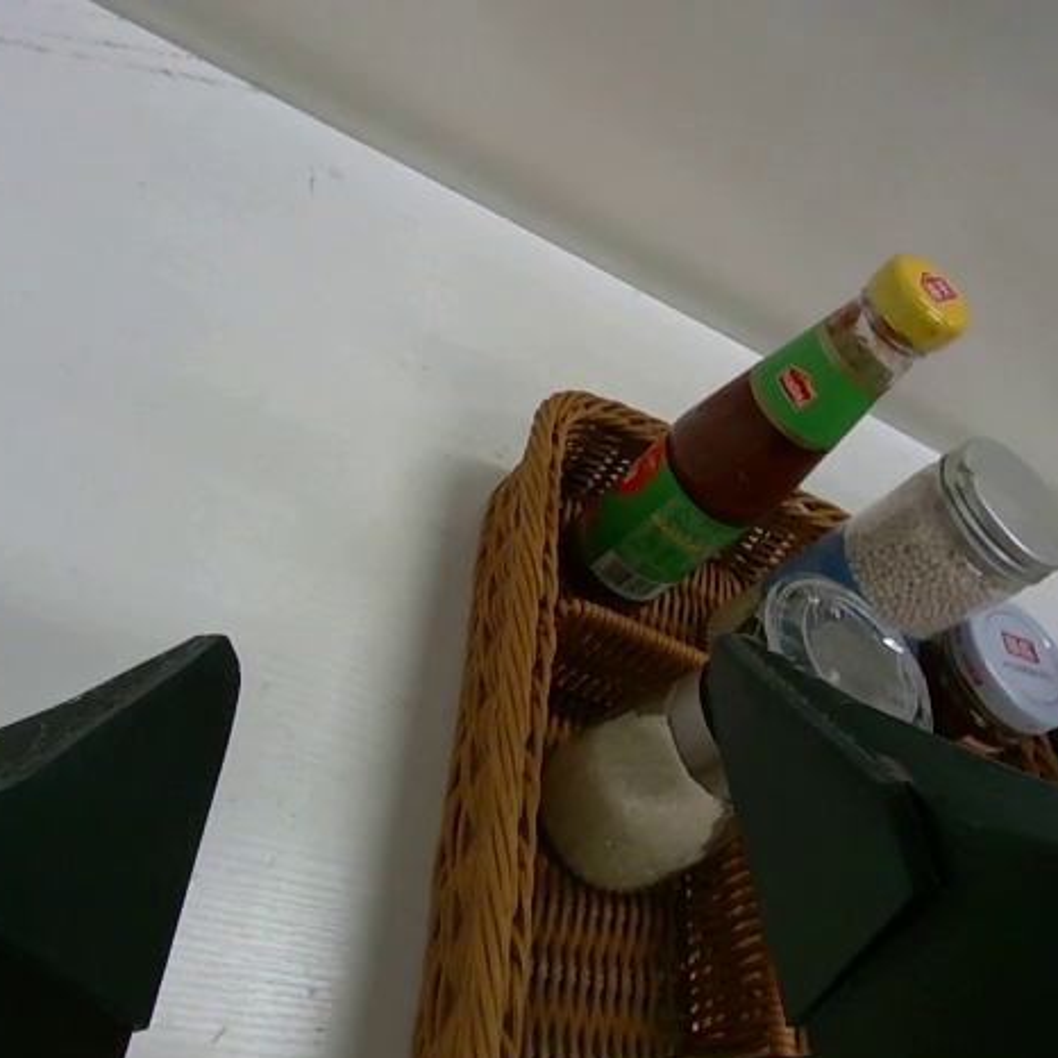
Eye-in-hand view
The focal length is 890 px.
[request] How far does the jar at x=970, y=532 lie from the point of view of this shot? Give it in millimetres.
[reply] The depth is 316 millimetres.
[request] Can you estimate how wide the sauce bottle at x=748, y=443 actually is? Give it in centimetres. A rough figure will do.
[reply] Probably around 4 centimetres.
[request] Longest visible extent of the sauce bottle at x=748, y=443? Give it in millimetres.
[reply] My estimate is 177 millimetres.
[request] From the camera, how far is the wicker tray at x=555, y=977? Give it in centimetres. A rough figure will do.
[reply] About 30 centimetres from the camera.
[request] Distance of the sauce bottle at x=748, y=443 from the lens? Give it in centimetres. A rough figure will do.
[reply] 32 centimetres, roughly.
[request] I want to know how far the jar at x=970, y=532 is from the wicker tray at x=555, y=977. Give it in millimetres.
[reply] About 214 millimetres.
